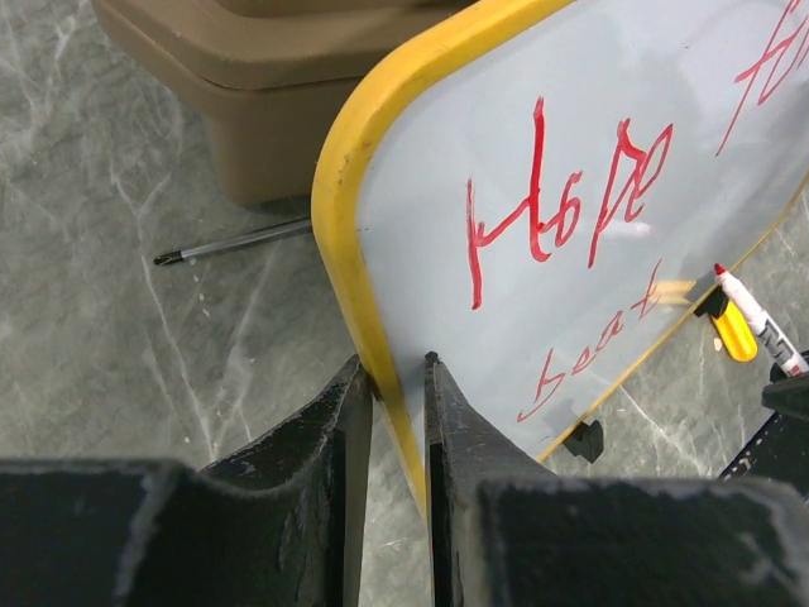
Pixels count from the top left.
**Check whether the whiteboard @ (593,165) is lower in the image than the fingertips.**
no

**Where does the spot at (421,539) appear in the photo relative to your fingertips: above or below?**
below

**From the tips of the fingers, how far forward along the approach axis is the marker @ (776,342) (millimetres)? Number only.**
71

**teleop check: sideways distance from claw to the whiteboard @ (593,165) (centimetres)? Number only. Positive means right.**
4.9

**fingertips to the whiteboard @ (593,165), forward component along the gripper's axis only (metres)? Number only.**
0.035

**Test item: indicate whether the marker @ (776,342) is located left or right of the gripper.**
right

